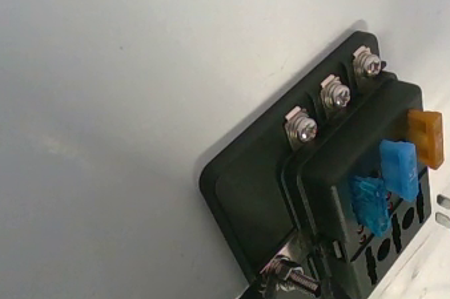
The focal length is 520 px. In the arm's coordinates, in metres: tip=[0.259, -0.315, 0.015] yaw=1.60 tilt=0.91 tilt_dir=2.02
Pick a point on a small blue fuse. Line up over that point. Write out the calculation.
Small blue fuse: at (398, 161)
Where the gripper would land: (264, 277)
Error right in the picture ≈ 0.033 m
Error up in the picture ≈ 0.032 m
Picture right, in the arm's axes = (cos(yaw), sin(yaw)) = (cos(1.60), sin(1.60)) = (-0.029, 1.000)
Picture up, in the arm's axes = (-sin(yaw), cos(yaw)) = (-1.000, -0.029)
Move = error right * picture right + error up * picture up = 0.033 * (-0.029, 1.000) + 0.032 * (-1.000, -0.029) = (-0.033, 0.032) m
New position = tip + move = (0.259, -0.315) + (-0.033, 0.032) = (0.226, -0.283) m
Length of the move = sqrt((-0.033)^2 + 0.032^2) = 0.046 m
Lined up already (within 0.02 m)? 0.046 >= 0.02, so no
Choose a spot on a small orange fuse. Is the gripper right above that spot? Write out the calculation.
Small orange fuse: at (425, 124)
Where the gripper would land: (264, 277)
Error right in the picture ≈ 0.048 m
Error up in the picture ≈ 0.038 m
Picture right, in the arm's axes = (cos(yaw), sin(yaw)) = (cos(1.60), sin(1.60)) = (-0.029, 1.000)
Picture up, in the arm's axes = (-sin(yaw), cos(yaw)) = (-1.000, -0.029)
Move = error right * picture right + error up * picture up = 0.048 * (-0.029, 1.000) + 0.038 * (-1.000, -0.029) = (-0.039, 0.047) m
New position = tip + move = (0.259, -0.315) + (-0.039, 0.047) = (0.220, -0.268) m
Length of the move = sqrt((-0.039)^2 + 0.047^2) = 0.061 m
Lined up (within 0.02 m)? 0.061 >= 0.02, so no
